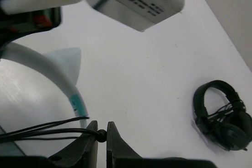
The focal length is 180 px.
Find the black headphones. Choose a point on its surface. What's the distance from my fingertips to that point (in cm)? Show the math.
Where the fingertips would meet: at (102, 124), depth: about 14.9 cm
Black headphones: at (222, 116), depth: about 45.0 cm
Forward = object depth - fingertip depth = 45.0 - 14.9 = 30.1 cm
Right of the fingertips: about 29.1 cm
Down from the fingertips: about 2.0 cm
Total distance = sqrt(forward^2 + right^2 + down^2) = sqrt(30.1^2 + 29.1^2 + 2.0^2) = 41.9 cm
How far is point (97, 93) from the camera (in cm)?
36.7
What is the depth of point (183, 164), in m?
0.03
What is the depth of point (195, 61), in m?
0.51
